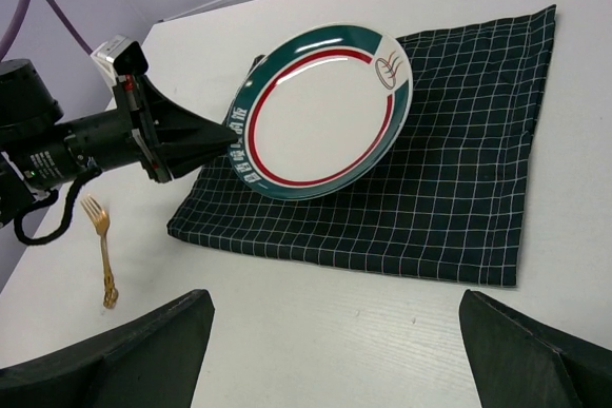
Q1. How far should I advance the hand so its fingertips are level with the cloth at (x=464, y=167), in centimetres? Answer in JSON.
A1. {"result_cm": 22.0}

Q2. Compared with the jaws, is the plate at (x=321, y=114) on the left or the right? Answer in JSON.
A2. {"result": "left"}

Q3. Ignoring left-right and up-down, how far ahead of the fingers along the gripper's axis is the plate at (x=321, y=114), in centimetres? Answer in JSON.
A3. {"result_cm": 28.2}

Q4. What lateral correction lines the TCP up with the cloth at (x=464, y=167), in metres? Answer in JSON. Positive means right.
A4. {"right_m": 0.119}

